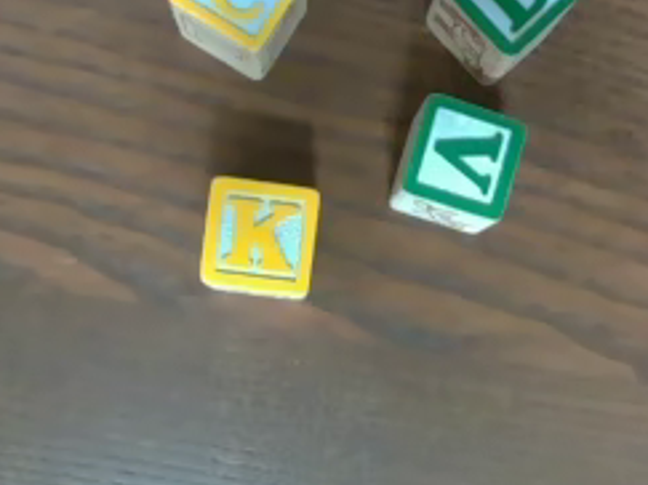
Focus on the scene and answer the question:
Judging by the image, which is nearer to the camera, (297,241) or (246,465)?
(297,241)

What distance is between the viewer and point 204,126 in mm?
276

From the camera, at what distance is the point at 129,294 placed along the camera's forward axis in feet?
0.884

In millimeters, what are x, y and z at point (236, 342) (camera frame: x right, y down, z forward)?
(-27, 31, 269)

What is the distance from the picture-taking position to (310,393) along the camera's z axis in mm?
268

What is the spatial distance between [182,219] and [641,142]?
0.150 m

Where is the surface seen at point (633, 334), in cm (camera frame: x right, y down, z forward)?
(10.1, 3.0, 27.5)

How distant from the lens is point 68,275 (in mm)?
269

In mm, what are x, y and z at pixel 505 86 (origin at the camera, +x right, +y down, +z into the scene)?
(59, -50, 282)

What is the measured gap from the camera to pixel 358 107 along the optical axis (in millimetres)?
279

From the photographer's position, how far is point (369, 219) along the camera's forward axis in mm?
275

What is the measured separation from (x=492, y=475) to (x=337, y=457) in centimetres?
5.0

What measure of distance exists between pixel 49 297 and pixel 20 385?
28 mm

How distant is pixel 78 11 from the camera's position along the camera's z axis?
279mm

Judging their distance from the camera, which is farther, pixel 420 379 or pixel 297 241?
pixel 420 379

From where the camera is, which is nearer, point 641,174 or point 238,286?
point 238,286

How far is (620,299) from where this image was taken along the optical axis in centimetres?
27.6

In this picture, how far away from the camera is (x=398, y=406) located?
0.883 feet

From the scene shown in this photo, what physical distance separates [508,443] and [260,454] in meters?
0.079

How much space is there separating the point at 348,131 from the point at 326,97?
13 mm

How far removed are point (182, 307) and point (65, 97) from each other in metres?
0.073
